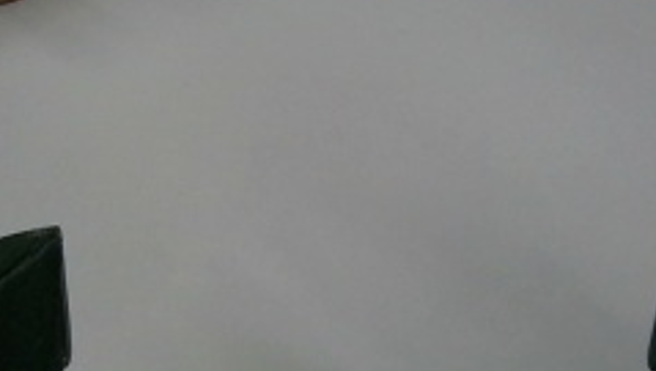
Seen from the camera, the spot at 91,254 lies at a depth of 22cm.
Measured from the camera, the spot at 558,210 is 19cm away.
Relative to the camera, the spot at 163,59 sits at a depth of 31cm.
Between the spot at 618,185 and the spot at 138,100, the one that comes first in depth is the spot at 618,185.
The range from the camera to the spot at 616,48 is 24cm.
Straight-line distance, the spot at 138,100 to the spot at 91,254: 9cm.
